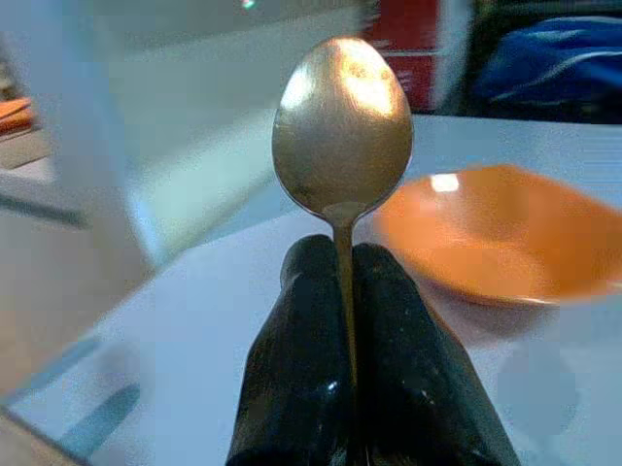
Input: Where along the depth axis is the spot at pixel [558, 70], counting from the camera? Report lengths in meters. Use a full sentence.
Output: In this image, the depth of the spot at pixel [558, 70] is roughly 0.619 metres.
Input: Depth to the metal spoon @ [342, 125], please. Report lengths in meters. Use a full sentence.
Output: The range from the camera to the metal spoon @ [342, 125] is 0.114 metres.
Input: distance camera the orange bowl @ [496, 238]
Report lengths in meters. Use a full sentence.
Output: From the viewpoint of this photo, the orange bowl @ [496, 238] is 0.314 metres away.
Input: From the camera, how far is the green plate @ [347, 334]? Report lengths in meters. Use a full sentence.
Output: The camera can't see the green plate from here.
